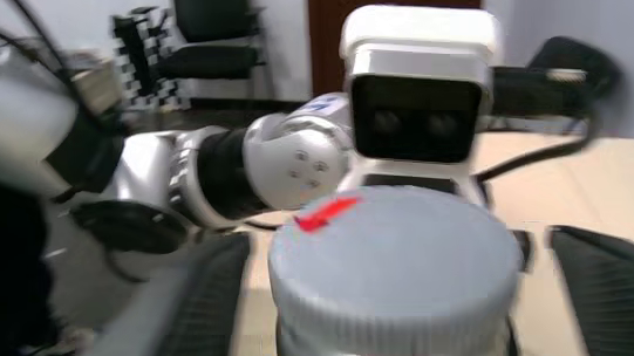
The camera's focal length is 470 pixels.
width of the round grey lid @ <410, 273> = 4.3 cm
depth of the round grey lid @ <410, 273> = 7.5 cm
